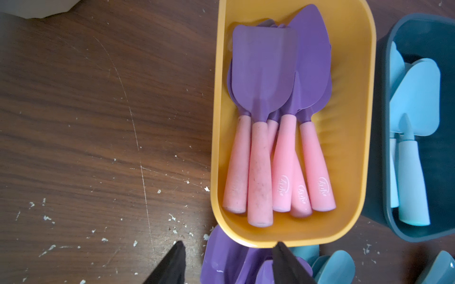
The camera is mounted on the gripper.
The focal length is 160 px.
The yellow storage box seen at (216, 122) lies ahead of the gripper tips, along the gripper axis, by 0.070 m.
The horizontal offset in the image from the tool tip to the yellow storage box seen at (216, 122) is 0.009 m left.
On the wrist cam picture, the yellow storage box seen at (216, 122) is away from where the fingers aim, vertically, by 0.045 m up.
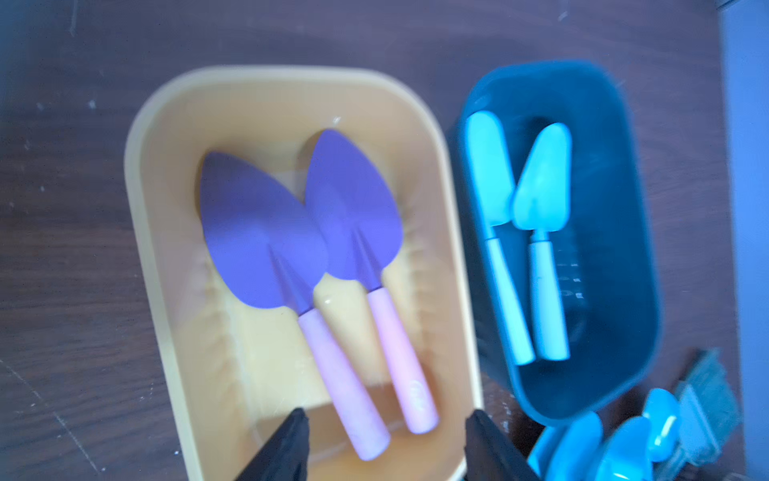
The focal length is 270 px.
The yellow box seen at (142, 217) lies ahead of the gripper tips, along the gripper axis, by 0.053 m.
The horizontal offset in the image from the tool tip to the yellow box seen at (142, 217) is 0.109 m left.
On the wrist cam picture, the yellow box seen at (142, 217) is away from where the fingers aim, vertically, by 0.047 m up.
